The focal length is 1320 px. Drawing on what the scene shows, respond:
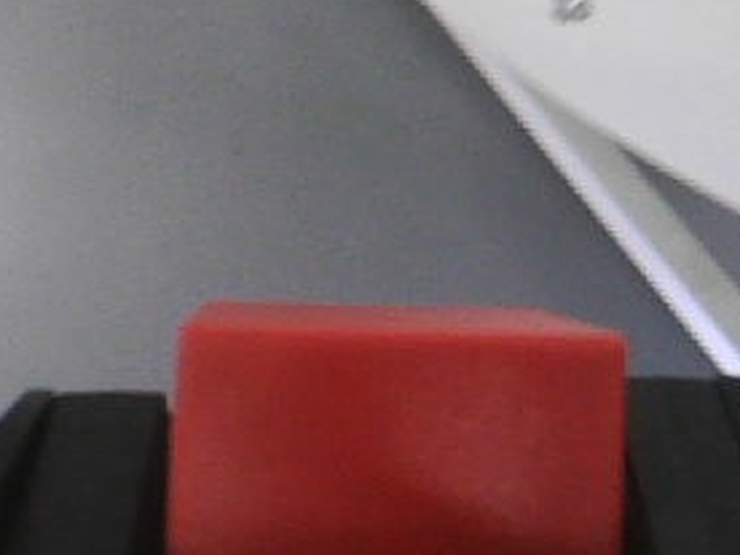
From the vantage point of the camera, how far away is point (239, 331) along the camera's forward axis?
3.99 inches

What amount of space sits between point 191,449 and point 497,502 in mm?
24

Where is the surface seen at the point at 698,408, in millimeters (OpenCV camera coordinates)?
(27, 11, 110)

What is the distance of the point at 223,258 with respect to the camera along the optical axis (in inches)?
48.51

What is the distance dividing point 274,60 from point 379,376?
1.26 m

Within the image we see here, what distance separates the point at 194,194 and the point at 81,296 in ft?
0.47

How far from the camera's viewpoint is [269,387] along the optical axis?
10.2 centimetres

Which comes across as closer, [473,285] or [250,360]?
[250,360]

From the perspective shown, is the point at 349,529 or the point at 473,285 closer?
the point at 349,529

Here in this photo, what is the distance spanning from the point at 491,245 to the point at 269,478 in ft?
3.78

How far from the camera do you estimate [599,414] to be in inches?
4.03

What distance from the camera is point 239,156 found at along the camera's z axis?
128.2 centimetres

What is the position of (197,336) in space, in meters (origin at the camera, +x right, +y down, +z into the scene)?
(-0.013, 0.004, 0.102)

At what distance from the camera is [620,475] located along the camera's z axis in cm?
10.3

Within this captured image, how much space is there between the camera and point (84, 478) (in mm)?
102

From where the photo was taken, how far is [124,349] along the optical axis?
119.0 centimetres

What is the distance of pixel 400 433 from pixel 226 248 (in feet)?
3.75

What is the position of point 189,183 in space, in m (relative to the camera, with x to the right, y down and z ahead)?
(-0.173, -0.090, 1.267)

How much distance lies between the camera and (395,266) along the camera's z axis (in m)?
1.24

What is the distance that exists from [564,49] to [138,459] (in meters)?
0.54

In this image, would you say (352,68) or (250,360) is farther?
(352,68)
